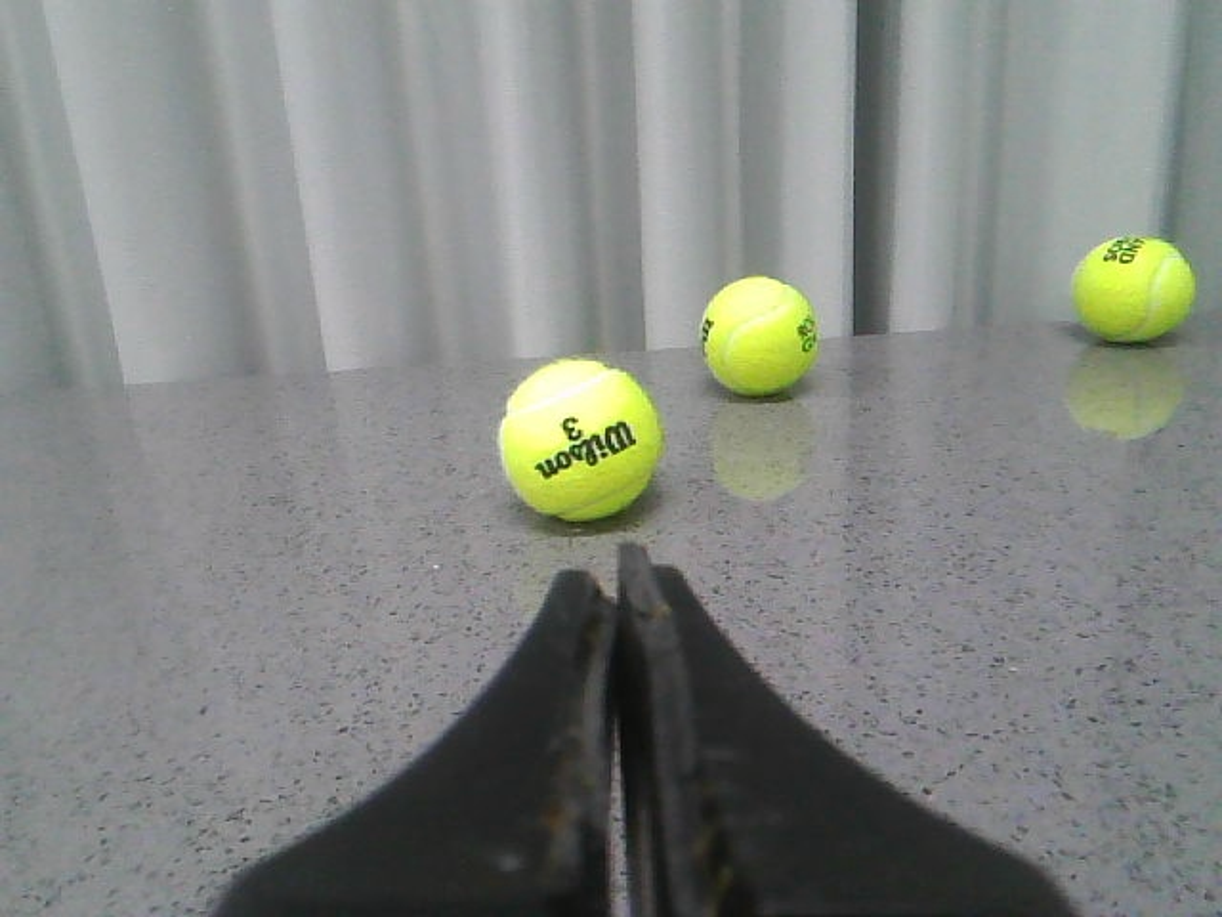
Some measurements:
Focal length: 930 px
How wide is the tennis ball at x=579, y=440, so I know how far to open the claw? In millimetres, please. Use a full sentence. The tennis ball at x=579, y=440 is roughly 64 mm across.
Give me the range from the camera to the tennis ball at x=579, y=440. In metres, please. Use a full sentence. The tennis ball at x=579, y=440 sits 0.364 m from the camera.
